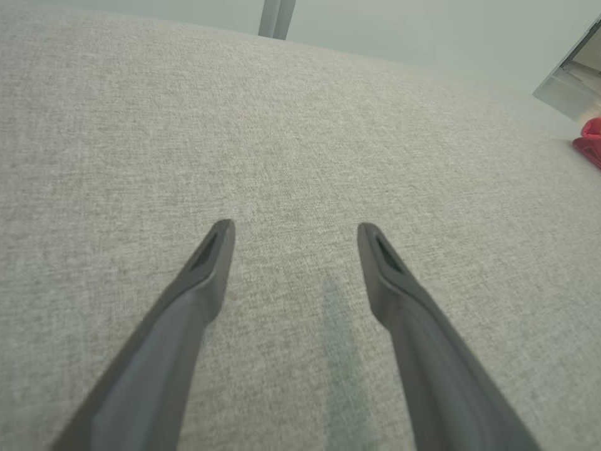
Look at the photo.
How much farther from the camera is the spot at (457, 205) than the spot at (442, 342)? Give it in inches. 4.4
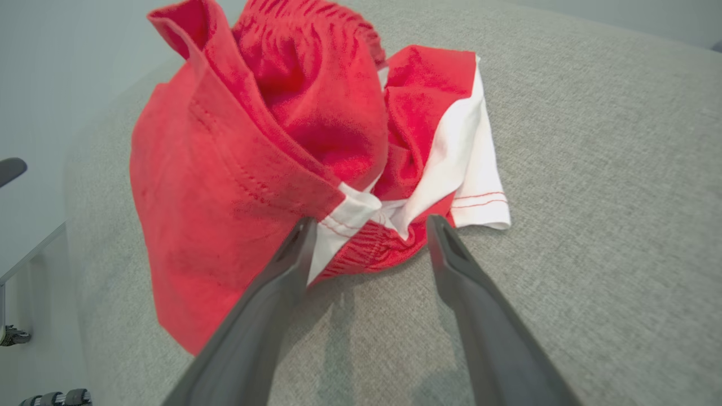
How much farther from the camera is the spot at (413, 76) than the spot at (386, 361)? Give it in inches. 1.9
